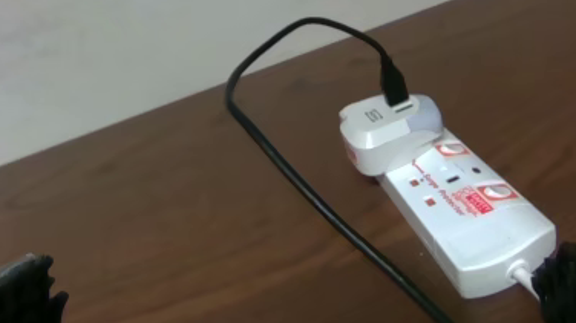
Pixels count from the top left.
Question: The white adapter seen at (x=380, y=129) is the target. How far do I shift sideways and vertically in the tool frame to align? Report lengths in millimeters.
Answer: Right 65mm, down 78mm.

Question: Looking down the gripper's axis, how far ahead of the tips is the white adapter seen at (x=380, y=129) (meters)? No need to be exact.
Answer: About 0.24m.

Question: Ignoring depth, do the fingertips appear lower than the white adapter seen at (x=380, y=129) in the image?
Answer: Yes.

